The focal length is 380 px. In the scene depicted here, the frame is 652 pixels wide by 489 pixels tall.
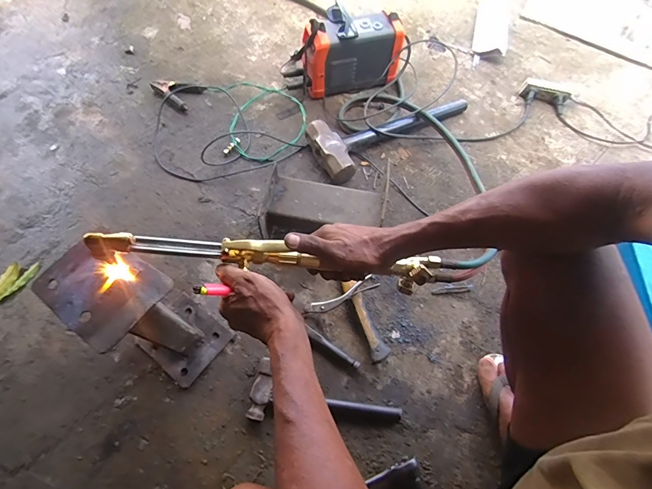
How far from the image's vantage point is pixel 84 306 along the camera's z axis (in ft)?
1.677

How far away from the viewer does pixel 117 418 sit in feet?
2.155

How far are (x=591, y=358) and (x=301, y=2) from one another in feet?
4.047

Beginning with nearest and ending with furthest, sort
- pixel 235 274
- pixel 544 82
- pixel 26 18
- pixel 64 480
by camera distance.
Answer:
pixel 235 274 → pixel 64 480 → pixel 544 82 → pixel 26 18

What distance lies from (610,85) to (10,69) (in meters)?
1.704

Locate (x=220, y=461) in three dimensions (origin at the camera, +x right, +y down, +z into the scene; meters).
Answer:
(-0.175, 0.362, 0.626)

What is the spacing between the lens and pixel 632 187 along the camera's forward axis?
1.033ft

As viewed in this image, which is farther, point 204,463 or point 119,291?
point 204,463

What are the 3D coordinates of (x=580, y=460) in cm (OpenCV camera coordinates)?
(17.7, 15.0, 26.0)

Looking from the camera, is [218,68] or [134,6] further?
[134,6]

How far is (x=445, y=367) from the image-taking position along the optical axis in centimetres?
69.2

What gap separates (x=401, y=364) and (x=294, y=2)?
3.694 feet

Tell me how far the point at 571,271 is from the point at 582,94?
93.6cm

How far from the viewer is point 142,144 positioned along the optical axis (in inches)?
36.74

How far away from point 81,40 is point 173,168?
0.561m

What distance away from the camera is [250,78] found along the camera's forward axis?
3.405 ft

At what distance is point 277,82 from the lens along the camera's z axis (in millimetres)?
1028

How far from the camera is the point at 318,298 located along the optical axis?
0.758m

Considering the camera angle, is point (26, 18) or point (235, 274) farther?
point (26, 18)

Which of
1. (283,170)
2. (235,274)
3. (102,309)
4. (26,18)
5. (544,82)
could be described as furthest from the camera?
(26,18)

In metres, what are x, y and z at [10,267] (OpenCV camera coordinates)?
(-0.656, 0.047, 0.779)

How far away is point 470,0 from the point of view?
1.294m

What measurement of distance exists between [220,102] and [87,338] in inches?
28.09
